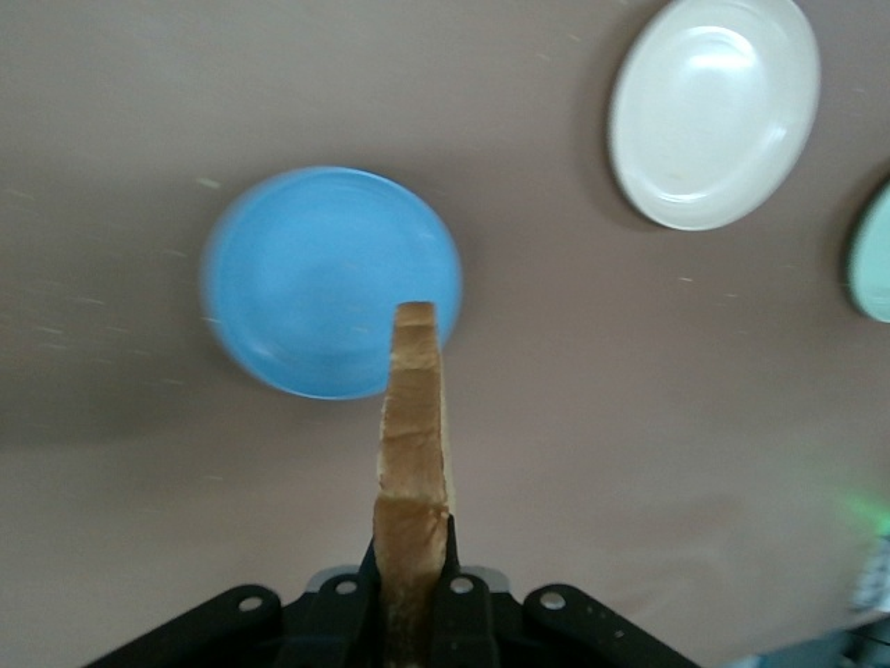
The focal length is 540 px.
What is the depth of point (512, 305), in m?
0.518
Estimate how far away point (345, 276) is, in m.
0.459
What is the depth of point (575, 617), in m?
0.104
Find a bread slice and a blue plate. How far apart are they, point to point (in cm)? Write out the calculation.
Bread slice: pixel (412, 507), depth ≈ 12.9 cm
Blue plate: pixel (313, 258), depth ≈ 44.5 cm
Gap in the image plane ≈ 15.0 cm
Depth gap = 44.5 - 12.9 = 31.6 cm
Straight-line distance = sqrt(gap in the image plane^2 + depth gap^2) = sqrt(15.0^2 + 31.6^2) = 35.0 cm
